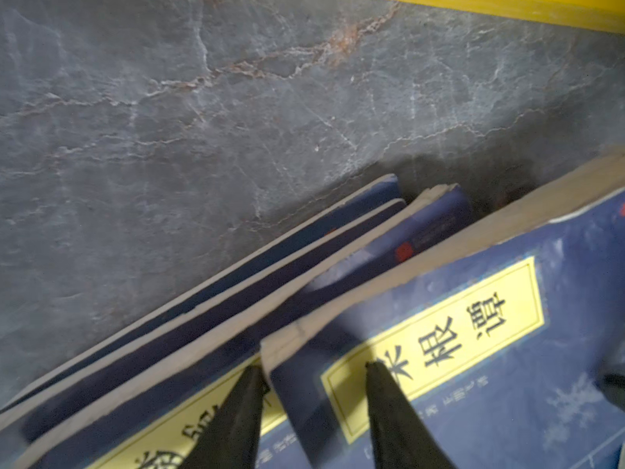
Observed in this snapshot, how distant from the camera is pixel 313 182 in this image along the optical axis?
12.5 centimetres

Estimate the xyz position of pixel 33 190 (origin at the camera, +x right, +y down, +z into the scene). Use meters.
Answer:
(-0.115, -0.017, 0.106)

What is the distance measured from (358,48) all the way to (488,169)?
89mm

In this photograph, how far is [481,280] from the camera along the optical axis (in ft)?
0.322

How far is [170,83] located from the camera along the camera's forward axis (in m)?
0.110

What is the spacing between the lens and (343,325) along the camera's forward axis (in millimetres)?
84

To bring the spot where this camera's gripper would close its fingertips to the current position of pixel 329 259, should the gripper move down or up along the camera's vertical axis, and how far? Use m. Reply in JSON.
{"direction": "up", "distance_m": 0.041}

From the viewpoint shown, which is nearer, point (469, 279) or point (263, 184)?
point (469, 279)

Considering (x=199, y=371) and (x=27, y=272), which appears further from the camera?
(x=27, y=272)

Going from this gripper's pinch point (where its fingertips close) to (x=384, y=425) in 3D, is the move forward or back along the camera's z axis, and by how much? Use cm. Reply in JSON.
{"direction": "back", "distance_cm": 1.8}

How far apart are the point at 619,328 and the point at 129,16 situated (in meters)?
0.243

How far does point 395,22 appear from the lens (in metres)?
0.122

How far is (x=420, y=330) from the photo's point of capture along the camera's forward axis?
3.76 inches

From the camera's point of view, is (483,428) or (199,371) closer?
(199,371)

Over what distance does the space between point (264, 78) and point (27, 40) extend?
0.091m

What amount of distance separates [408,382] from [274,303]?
0.057 m

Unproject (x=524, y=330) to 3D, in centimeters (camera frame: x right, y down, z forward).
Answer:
(8.5, 3.6, 10.8)

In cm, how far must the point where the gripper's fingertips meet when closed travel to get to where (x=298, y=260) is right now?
4.1

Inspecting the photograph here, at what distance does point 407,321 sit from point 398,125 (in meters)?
0.087

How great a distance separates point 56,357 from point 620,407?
24.8cm

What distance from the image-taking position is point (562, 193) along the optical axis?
0.108m

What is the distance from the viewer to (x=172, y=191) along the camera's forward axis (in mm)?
115

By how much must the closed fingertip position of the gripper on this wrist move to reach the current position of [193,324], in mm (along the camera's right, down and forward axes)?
(-42, -18, 3)

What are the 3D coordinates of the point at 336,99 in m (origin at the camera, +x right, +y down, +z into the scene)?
(0.011, -0.059, 0.122)

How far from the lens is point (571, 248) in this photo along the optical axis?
4.08 inches
